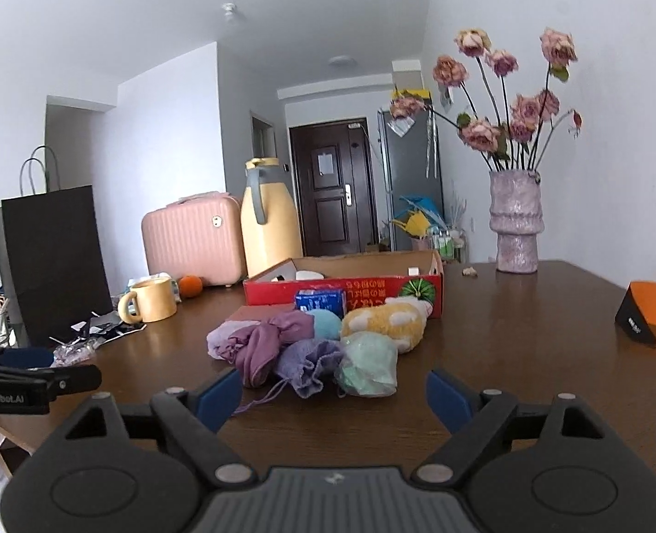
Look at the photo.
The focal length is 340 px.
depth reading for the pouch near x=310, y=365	300 millimetres
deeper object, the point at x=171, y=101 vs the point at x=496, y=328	the point at x=171, y=101
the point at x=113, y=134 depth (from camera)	3031 millimetres
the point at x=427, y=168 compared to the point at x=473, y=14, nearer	the point at x=473, y=14
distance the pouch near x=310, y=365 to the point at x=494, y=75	1435 millimetres
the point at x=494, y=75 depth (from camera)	1158 millimetres
